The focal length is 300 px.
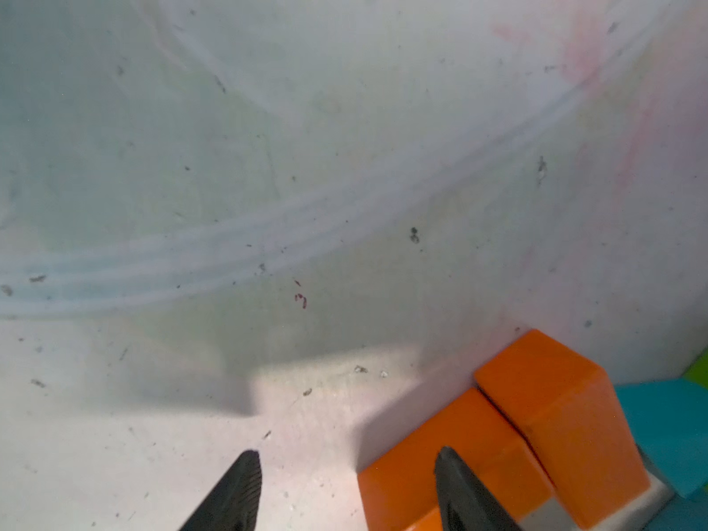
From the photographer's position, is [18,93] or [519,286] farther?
[519,286]

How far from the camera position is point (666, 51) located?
9.9 centimetres

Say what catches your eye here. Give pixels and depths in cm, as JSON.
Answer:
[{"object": "orange brick", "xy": [473, 429], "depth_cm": 10.5}]

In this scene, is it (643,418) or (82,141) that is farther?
(643,418)

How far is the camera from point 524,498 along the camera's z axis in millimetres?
99

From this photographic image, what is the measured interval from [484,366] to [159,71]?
0.453 feet

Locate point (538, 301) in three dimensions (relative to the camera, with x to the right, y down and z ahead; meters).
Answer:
(0.070, 0.013, 0.114)

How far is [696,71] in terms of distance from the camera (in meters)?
0.102

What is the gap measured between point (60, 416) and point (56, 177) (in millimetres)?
73

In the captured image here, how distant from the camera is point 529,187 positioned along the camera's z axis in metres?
0.102

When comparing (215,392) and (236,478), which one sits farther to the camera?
(215,392)

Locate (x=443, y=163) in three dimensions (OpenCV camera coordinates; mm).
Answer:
(28, -30, 96)

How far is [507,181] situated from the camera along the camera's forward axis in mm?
101

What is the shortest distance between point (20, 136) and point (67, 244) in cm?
2.7

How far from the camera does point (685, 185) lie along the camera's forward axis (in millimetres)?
112

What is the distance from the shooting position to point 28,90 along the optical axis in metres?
0.075

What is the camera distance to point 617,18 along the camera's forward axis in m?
0.094

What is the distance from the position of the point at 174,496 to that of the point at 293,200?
114mm
